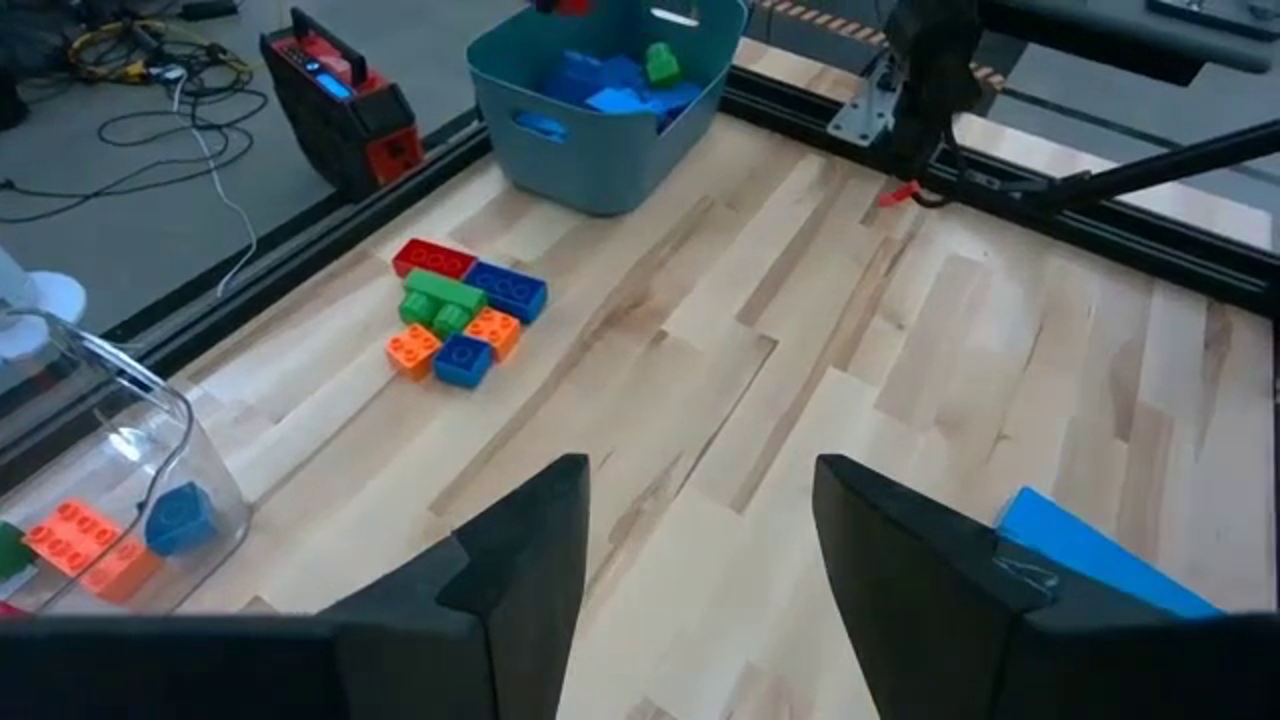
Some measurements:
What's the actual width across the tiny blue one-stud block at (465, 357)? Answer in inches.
Roughly 1.5 in.
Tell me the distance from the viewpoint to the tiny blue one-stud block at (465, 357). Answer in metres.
0.474 m from the camera.
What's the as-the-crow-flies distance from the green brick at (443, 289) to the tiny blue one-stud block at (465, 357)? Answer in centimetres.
Roughly 6.4 cm in a straight line.
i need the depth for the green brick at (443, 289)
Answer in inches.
Its depth is about 19.7 in.
